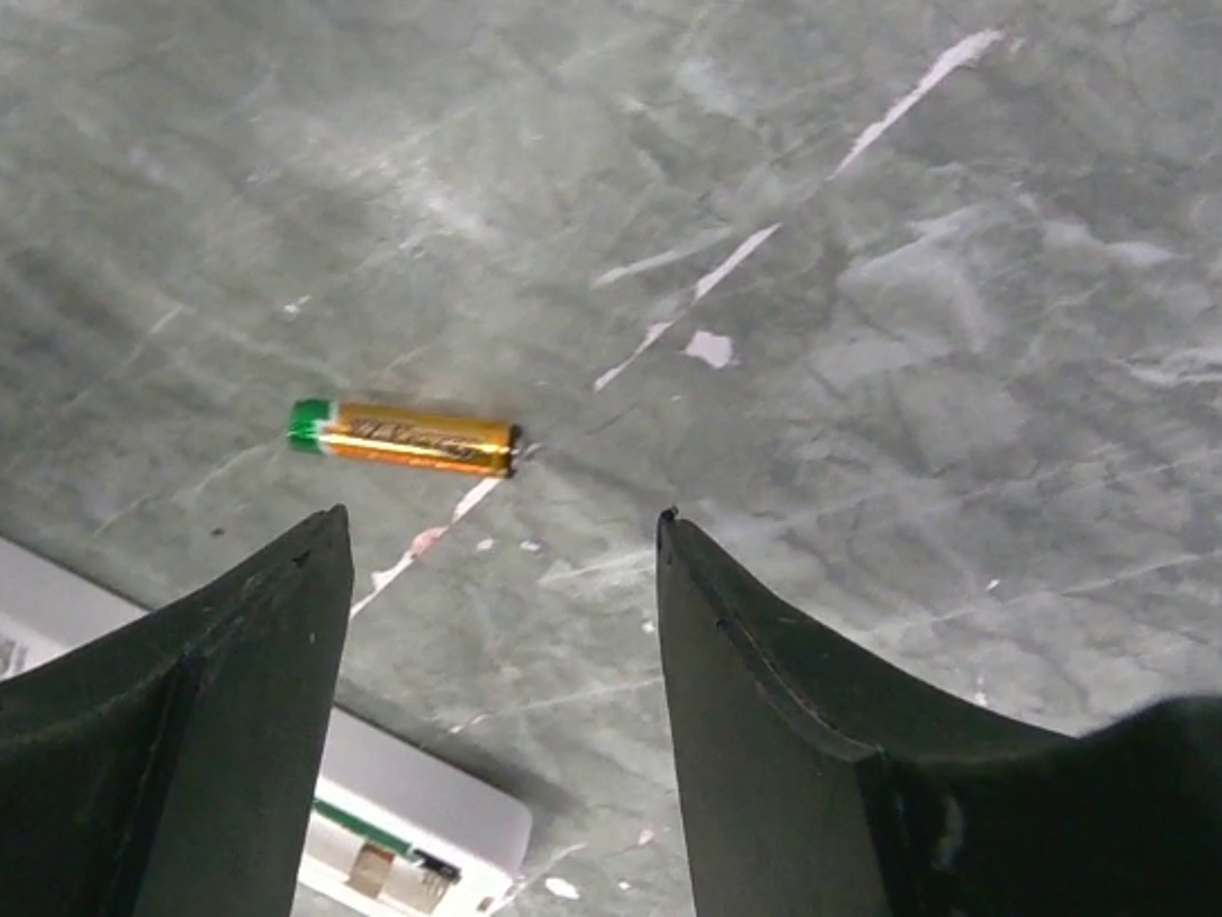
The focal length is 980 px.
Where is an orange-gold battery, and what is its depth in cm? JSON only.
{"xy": [342, 430], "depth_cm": 17.9}
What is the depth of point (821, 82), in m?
0.145
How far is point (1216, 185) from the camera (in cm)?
14.0
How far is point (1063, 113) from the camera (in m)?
0.140
